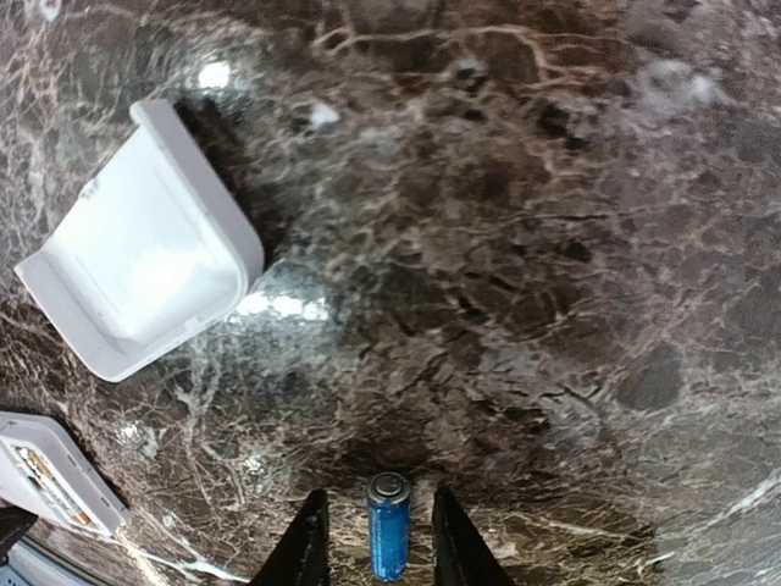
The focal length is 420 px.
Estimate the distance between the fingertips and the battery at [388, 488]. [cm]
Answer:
0.8 centimetres.
